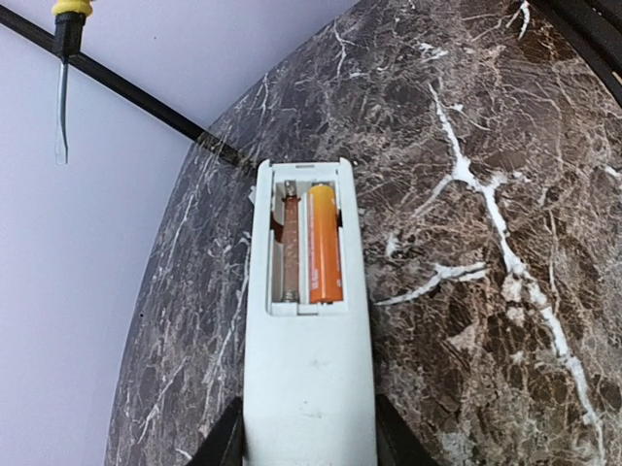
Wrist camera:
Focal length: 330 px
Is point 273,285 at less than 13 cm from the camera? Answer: yes
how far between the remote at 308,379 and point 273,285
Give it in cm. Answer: roughly 3.1 cm
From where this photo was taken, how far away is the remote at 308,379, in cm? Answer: roughly 8.2 cm
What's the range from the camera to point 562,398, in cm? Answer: roughly 10.0 cm
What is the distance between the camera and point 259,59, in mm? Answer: roughly 637 mm
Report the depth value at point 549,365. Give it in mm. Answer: roughly 111 mm
